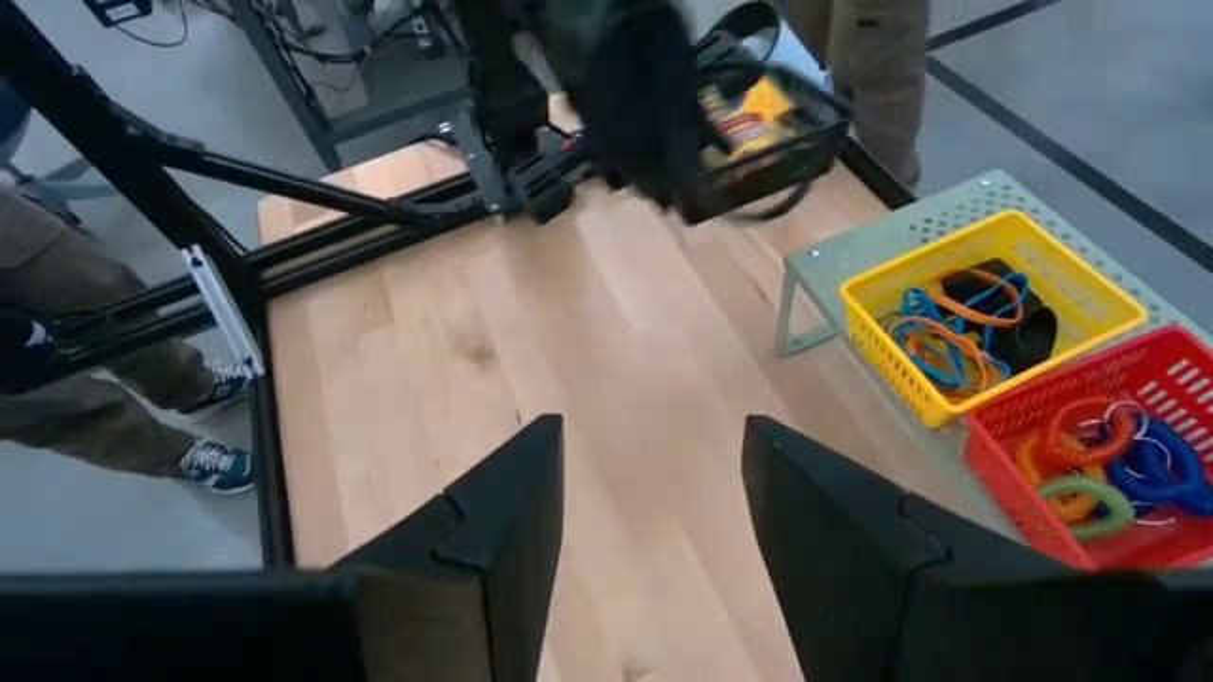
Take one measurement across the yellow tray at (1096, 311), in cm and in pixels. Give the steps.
True size ≈ 15.8 cm
Edges: (872, 363), (1080, 258)
Size in pixels = sqrt((1080 - 872)^2 + (363 - 258)^2) = 233 px
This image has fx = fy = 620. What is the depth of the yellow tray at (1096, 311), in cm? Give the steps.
Depth = focal length * true size / size in pixels = 620 * 15.8 / 233 = 42.0 cm
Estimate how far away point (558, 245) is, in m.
0.738
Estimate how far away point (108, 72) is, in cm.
259.9
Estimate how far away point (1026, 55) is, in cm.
214.5
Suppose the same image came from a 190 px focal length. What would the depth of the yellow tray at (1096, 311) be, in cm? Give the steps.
Depth = focal length * true size / size in pixels = 190 * 15.8 / 233 = 12.9 cm
